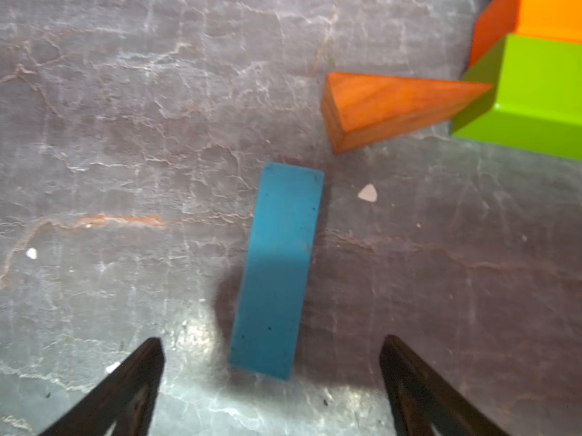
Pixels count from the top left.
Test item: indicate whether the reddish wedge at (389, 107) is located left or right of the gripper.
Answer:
right
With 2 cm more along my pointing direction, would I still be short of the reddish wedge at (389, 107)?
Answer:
yep
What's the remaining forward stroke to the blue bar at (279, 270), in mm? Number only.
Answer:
27
